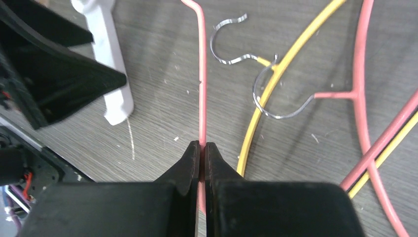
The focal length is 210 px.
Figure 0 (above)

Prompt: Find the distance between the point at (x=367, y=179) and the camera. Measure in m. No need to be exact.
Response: 0.18 m

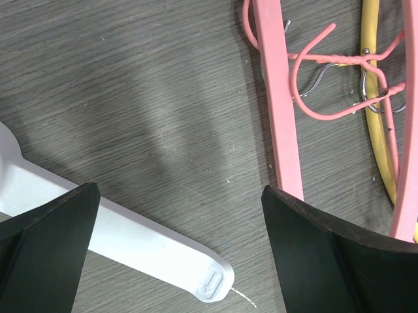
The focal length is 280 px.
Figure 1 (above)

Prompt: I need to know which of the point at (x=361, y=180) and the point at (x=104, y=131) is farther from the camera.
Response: The point at (x=361, y=180)

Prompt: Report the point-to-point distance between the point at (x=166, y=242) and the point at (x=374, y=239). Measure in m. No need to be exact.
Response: 0.13 m

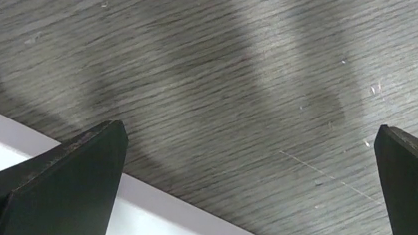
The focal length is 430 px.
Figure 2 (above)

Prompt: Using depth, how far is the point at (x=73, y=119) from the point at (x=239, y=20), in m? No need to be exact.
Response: 0.07 m

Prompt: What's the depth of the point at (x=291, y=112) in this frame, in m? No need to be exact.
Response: 0.16 m

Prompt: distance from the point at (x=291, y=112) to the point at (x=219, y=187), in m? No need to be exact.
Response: 0.04 m

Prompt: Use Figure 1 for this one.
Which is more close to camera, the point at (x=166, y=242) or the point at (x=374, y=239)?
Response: The point at (x=374, y=239)

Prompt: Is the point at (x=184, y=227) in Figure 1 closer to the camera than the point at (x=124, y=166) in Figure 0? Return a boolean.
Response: True

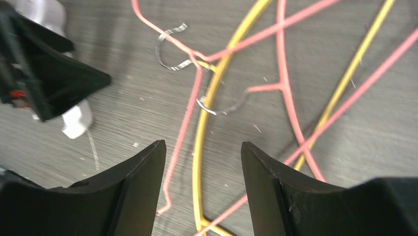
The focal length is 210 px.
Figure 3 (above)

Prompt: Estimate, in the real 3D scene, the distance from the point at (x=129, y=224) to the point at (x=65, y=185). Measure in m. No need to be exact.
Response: 0.30 m

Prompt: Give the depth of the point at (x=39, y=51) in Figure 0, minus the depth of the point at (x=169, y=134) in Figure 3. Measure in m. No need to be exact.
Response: -0.11 m

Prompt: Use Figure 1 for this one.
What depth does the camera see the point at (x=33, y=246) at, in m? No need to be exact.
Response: 0.08 m

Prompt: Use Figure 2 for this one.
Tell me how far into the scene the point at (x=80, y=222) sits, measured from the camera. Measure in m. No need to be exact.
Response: 0.12 m

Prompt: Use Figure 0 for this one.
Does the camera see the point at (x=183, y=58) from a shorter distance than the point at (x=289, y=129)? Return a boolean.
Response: False

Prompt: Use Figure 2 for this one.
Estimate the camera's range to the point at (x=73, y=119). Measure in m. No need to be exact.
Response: 0.16 m

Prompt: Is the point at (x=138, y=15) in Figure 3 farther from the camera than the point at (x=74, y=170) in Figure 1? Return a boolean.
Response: True

